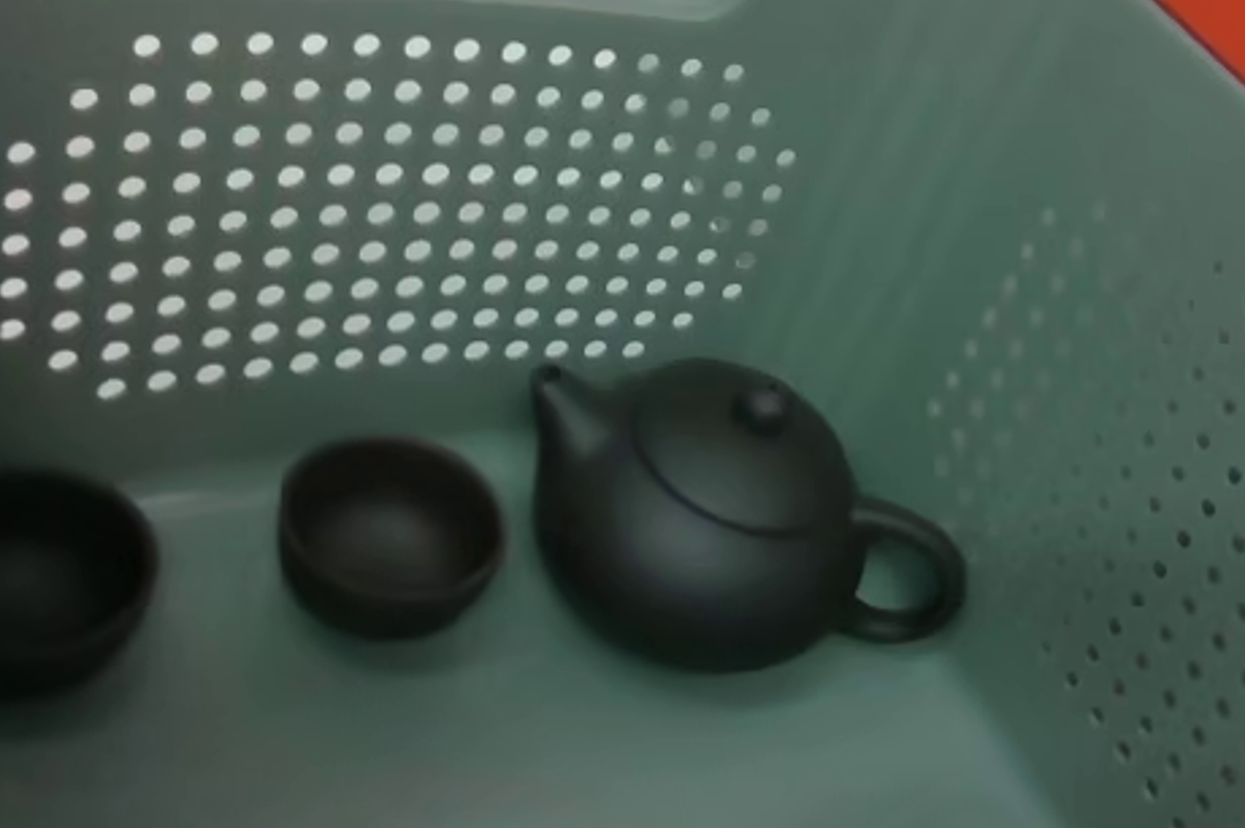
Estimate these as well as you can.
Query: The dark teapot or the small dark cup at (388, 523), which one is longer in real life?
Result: the dark teapot
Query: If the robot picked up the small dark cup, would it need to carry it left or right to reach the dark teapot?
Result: right
